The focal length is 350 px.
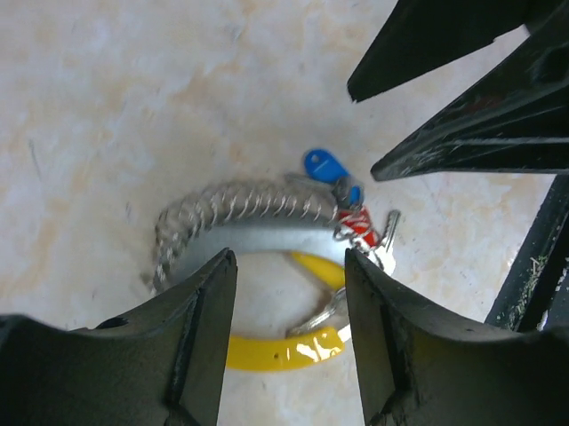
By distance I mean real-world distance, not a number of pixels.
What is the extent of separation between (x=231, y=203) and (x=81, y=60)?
12.2 centimetres

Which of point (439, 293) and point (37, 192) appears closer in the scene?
point (37, 192)

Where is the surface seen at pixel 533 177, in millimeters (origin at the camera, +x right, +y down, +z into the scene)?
(204, -30, 287)

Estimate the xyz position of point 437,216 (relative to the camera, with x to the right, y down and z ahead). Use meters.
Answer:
(0.108, 0.002, 0.251)

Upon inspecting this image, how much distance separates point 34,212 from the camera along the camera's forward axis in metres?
0.18

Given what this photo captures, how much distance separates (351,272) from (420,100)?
191 mm

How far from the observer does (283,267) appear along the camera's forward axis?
0.21 meters

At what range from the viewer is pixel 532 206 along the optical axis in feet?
0.92

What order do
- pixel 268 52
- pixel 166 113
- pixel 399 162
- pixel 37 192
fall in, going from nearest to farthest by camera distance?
pixel 399 162, pixel 37 192, pixel 166 113, pixel 268 52

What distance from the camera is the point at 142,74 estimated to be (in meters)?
0.21

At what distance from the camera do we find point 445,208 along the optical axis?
10.02 inches

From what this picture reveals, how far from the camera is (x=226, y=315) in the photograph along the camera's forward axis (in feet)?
0.41

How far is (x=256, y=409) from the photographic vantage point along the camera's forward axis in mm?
192

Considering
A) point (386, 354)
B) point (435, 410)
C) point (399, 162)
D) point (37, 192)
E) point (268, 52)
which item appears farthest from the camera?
point (268, 52)

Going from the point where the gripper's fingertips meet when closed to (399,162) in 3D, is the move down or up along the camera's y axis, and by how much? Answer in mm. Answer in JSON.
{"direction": "up", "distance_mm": 39}

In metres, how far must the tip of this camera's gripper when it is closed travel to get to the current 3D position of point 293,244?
0.07

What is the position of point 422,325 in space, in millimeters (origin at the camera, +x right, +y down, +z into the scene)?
(28, 23, 71)

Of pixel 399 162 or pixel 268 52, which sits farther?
pixel 268 52

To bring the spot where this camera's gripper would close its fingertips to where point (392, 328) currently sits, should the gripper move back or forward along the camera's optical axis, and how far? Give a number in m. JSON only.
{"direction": "back", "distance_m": 0.070}

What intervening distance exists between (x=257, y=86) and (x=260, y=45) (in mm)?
32

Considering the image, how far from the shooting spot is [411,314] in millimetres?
80

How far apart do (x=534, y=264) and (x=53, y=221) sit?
1.149ft

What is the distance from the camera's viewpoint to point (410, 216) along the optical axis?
0.24 m

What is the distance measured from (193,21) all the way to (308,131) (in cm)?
10.5

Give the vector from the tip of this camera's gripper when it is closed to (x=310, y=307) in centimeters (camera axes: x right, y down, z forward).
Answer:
(1.2, 3.8, 6.2)

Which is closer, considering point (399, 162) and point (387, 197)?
point (399, 162)

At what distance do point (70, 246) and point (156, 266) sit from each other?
0.146 feet
